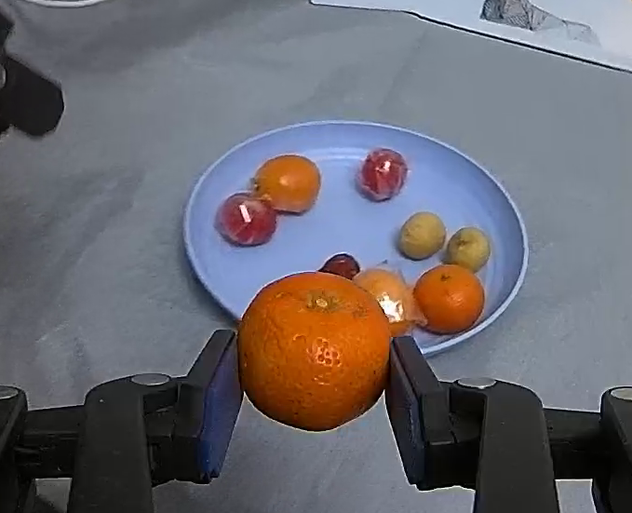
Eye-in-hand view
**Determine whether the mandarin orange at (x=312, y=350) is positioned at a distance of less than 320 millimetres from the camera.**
yes

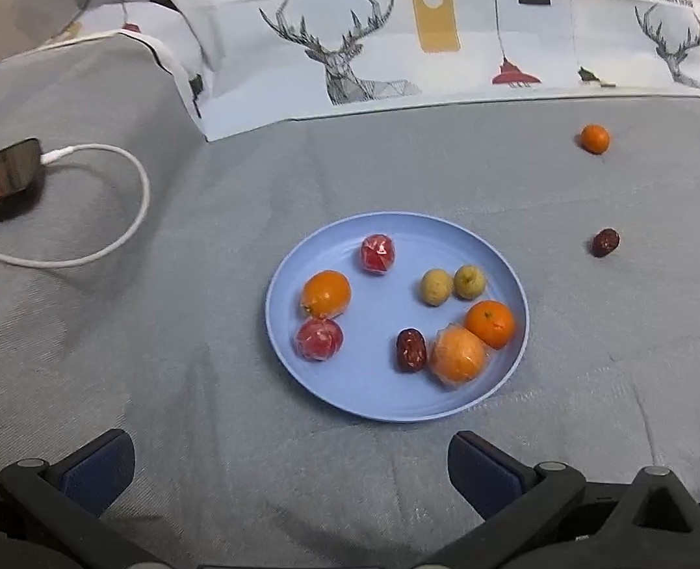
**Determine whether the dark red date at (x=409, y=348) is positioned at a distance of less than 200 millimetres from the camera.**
no

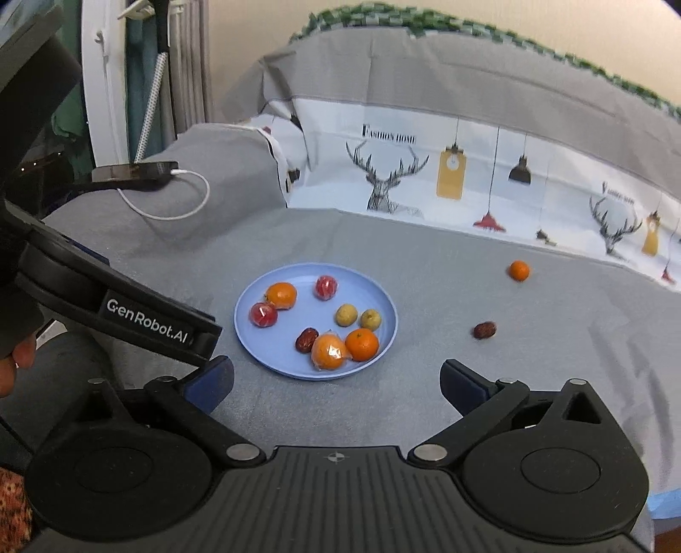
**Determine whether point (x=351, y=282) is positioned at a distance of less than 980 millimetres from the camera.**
yes

